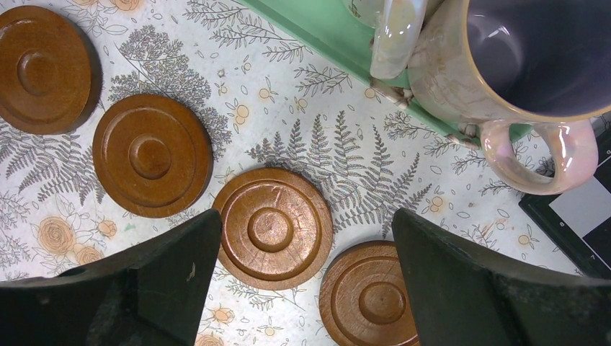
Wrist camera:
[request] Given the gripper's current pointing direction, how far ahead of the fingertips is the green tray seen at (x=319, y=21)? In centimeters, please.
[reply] 17.1 cm more.
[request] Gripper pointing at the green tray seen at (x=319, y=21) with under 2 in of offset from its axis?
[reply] Yes
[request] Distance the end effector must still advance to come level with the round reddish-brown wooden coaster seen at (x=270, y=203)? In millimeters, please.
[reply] About 73 mm, forward only.
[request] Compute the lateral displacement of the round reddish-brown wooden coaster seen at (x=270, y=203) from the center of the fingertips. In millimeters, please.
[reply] Close to 32 mm left.
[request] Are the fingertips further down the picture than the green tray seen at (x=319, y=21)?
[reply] Yes.
